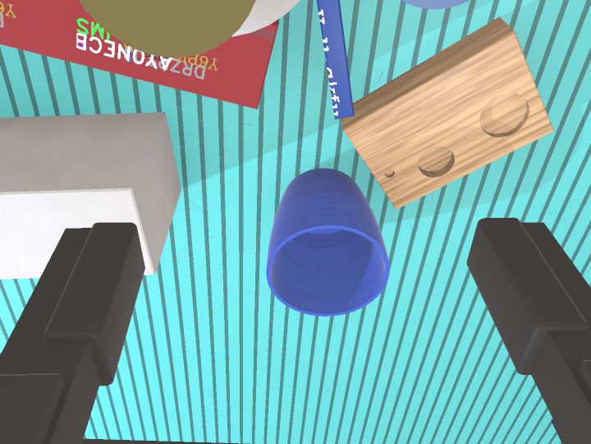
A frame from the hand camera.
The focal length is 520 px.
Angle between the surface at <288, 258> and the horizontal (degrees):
83
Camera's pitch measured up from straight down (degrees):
37
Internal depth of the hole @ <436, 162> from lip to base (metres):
0.006
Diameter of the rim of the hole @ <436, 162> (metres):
0.019
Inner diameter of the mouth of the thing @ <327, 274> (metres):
0.060
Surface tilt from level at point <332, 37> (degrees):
0
